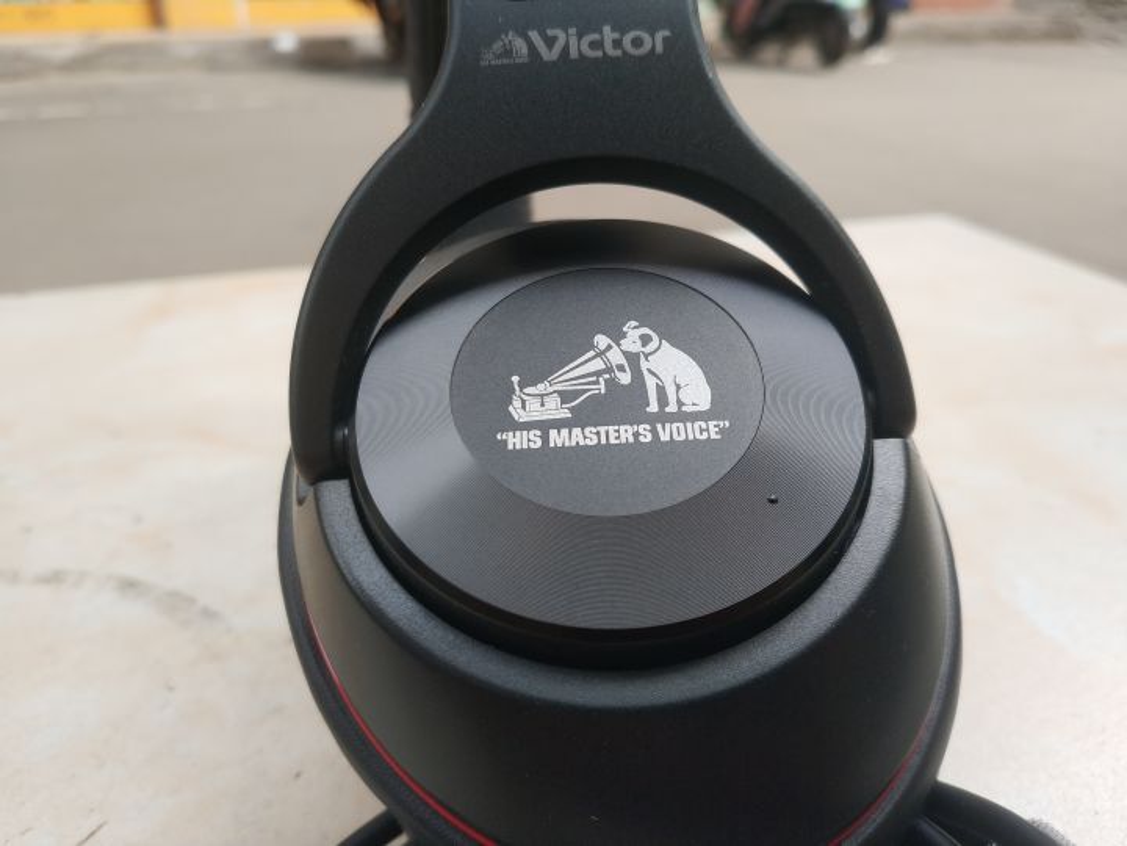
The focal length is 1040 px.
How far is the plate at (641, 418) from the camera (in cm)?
11.5
